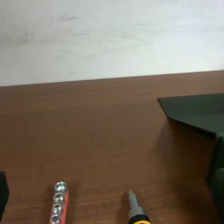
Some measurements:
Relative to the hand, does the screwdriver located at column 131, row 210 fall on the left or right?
right
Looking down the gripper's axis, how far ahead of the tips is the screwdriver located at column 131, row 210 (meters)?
0.099 m
